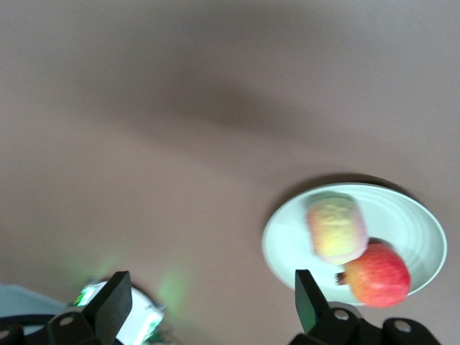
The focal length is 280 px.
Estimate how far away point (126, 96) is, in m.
0.359
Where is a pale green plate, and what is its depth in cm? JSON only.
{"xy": [416, 222], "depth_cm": 34.7}
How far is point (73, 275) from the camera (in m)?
0.649
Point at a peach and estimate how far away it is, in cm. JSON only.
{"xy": [336, 228], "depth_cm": 31.0}
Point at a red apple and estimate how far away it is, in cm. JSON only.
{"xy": [376, 274], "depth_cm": 33.5}
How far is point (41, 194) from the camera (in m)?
0.512
